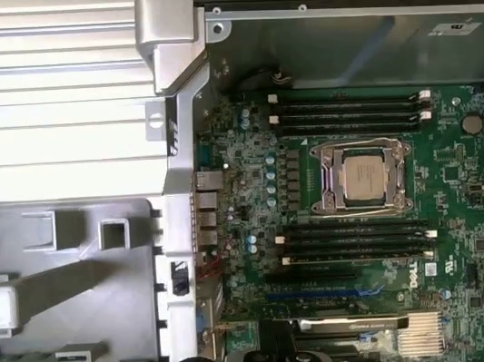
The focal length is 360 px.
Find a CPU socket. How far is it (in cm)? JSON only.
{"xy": [362, 171], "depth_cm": 35.0}
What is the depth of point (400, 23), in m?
0.232
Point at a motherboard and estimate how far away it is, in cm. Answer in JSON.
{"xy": [349, 204], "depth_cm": 35.4}
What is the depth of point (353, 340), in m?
0.358
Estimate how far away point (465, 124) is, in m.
0.352
